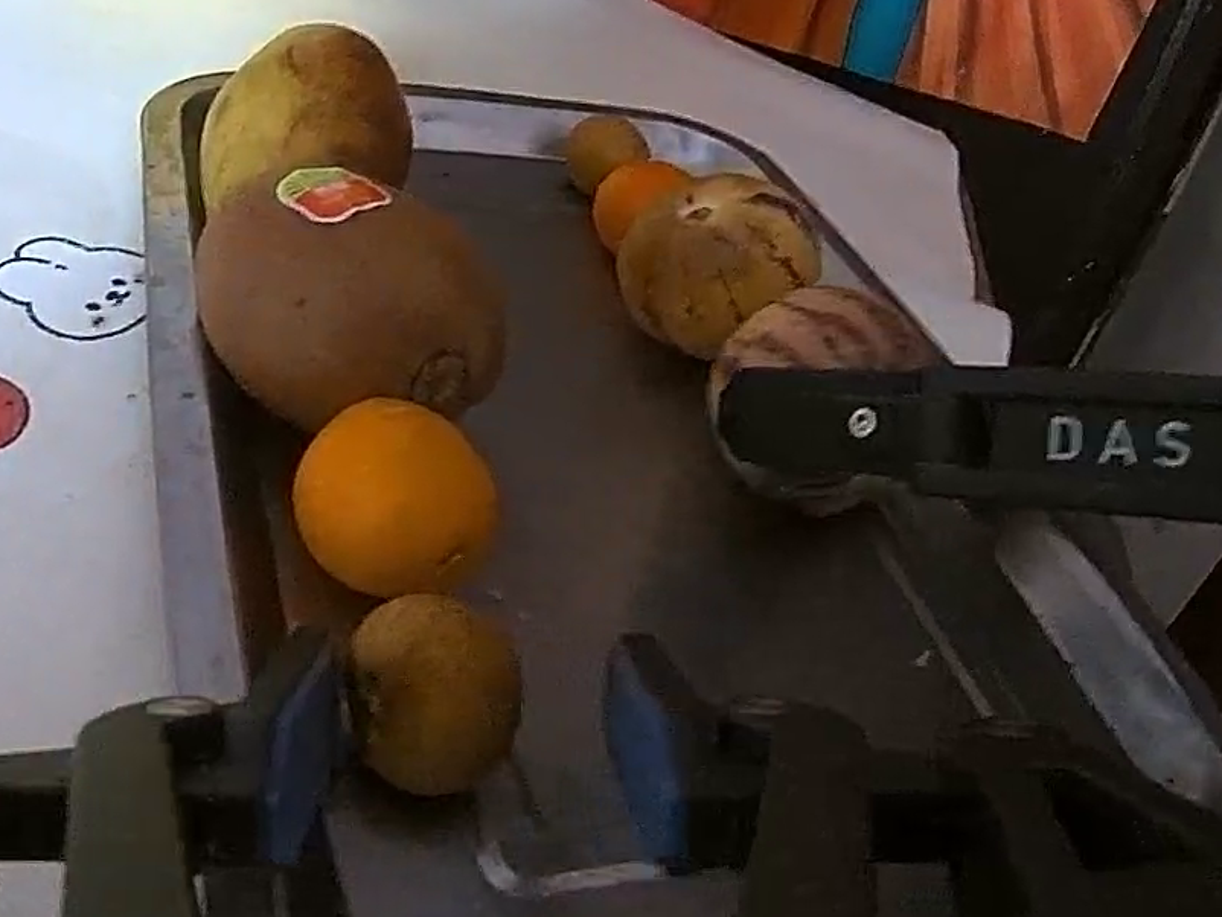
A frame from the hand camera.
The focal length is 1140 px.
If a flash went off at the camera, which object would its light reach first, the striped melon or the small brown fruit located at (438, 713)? the small brown fruit
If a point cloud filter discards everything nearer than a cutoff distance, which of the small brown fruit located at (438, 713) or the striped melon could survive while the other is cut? the striped melon
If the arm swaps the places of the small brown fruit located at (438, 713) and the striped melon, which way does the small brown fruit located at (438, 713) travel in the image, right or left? right
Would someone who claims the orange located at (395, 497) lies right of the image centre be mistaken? yes
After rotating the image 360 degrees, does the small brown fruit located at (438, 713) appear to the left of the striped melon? yes
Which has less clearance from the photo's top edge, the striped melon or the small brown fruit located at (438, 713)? the striped melon
